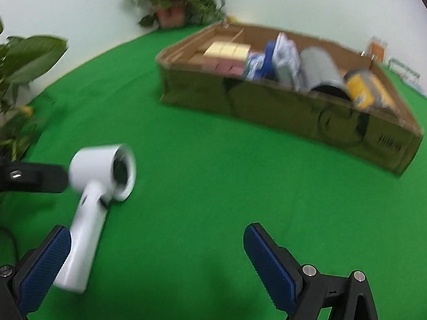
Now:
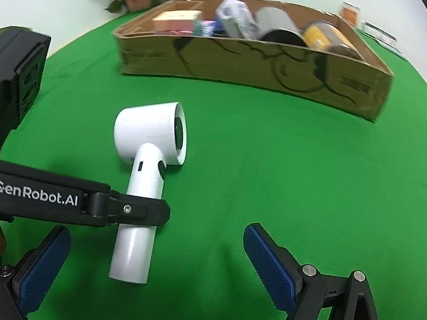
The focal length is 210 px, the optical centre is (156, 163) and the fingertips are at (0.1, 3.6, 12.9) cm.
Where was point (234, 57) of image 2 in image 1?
[282, 106]
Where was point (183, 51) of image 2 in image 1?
[232, 91]
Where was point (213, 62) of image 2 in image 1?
[260, 107]
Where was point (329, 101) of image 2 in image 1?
[362, 156]
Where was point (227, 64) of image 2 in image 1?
[274, 111]
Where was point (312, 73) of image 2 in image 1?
[353, 129]
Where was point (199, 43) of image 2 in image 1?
[250, 87]
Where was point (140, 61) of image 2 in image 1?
[182, 92]
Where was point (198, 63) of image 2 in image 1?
[245, 105]
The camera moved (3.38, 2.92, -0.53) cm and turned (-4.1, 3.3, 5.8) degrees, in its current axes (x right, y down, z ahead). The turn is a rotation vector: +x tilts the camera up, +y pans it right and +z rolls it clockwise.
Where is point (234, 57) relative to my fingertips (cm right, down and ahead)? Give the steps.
Same point in image 1: (282, 106)
Lens distortion: too large to triangulate
Depth by eye ≈ 21.0 cm
Right of the camera ≈ 9.2 cm
Down from the camera ≈ -12.4 cm
From the fingertips = (right, down, depth) − fingertips = (9.2, -12.4, 21.0) − (0.1, 3.6, 12.9) = (9.1, -16.0, 8.1) cm
Between the fingers? no
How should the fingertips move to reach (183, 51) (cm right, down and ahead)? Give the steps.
Same point in image 1: (232, 91)
Lens distortion: too large to triangulate
Depth by eye ≈ 23.7 cm
Right of the camera ≈ 3.5 cm
Down from the camera ≈ -14.3 cm
From the fingertips = (right, down, depth) − fingertips = (3.5, -14.3, 23.7) − (0.1, 3.6, 12.9) = (3.4, -17.9, 10.8) cm
Between the fingers? no
